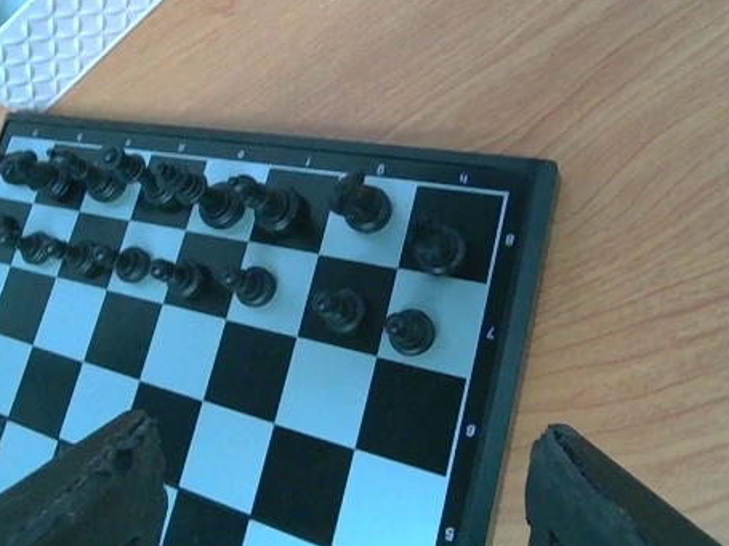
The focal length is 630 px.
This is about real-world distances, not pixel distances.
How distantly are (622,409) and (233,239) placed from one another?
152 mm

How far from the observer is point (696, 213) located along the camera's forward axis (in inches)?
8.20

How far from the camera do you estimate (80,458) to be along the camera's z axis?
7.3 centimetres

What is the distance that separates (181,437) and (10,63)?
20.6 centimetres

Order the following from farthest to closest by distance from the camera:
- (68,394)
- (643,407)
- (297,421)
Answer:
(68,394) → (297,421) → (643,407)

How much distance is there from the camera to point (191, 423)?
0.776 ft

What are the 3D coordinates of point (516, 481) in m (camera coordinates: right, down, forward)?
(0.049, 0.067, 0.210)

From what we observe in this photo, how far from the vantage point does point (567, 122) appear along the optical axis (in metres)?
0.230

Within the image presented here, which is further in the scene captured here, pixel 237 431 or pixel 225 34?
pixel 225 34

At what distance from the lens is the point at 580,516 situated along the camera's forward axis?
0.250 ft

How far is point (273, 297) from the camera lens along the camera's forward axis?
23.7cm

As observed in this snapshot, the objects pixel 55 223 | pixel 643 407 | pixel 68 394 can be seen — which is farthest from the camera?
pixel 55 223

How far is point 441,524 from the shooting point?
0.199 m

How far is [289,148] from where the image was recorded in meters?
0.250

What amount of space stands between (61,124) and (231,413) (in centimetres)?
17.5

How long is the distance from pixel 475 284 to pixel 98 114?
0.222 m

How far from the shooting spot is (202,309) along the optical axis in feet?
0.808

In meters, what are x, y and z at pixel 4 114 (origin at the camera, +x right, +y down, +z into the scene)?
(-0.206, -0.090, 0.344)

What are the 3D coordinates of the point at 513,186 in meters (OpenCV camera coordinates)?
(0.051, -0.030, 0.214)

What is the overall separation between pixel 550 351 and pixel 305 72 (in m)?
0.159

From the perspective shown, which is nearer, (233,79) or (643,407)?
(643,407)

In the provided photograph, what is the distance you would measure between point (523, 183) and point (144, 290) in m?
0.156

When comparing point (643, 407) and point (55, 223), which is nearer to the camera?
point (643, 407)
